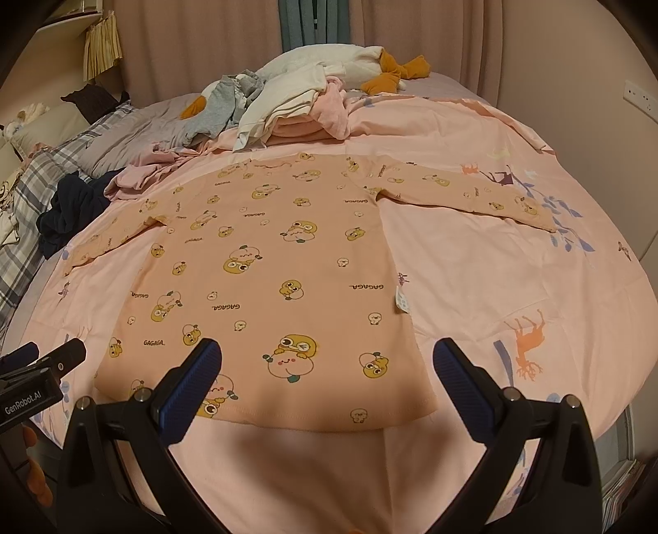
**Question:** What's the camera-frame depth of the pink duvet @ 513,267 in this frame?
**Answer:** approximately 0.266 meters

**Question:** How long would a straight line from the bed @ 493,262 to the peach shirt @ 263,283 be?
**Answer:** approximately 0.284 meters

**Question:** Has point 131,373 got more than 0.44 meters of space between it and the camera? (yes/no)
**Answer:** no

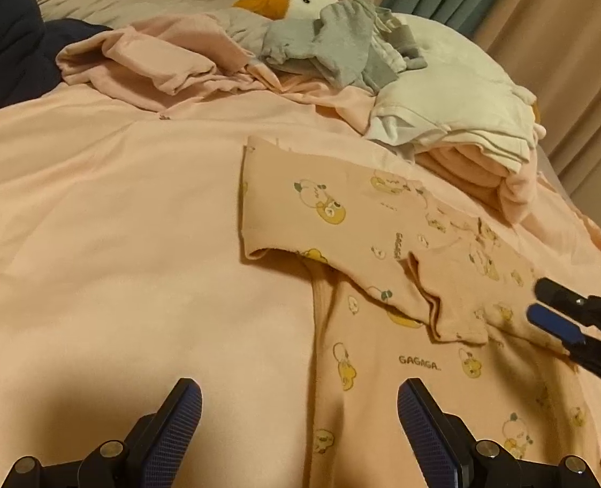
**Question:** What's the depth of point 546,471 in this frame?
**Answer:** approximately 0.054 meters

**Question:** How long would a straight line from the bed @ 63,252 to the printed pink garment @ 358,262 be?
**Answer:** approximately 0.186 meters

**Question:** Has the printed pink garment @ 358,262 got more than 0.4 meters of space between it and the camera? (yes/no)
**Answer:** no

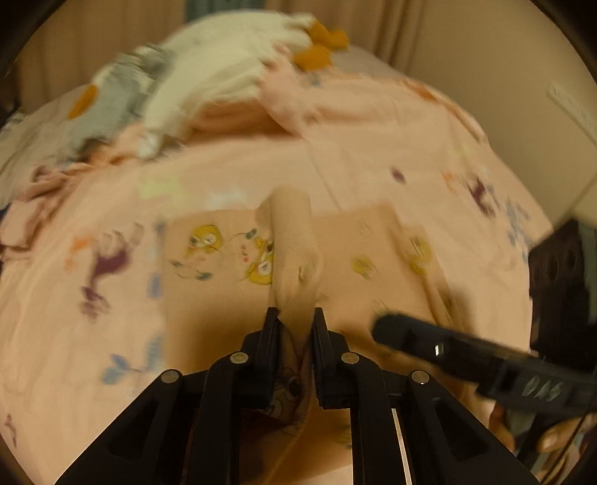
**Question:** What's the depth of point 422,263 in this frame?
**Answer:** approximately 0.215 meters

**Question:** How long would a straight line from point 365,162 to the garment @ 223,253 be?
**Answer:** approximately 0.247 meters

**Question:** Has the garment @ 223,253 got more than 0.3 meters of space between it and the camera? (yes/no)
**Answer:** no

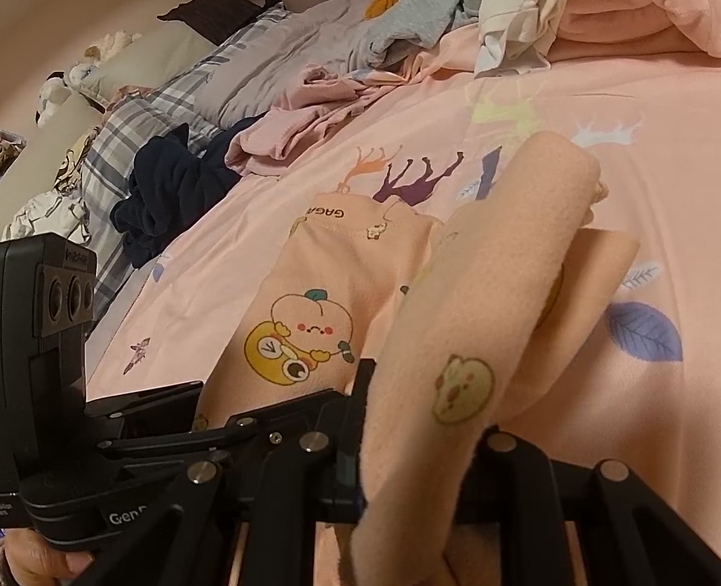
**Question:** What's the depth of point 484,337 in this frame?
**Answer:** approximately 0.067 meters

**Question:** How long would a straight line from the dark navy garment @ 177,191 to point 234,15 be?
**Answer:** approximately 0.968 meters

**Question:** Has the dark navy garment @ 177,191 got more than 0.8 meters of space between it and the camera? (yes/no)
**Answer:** no

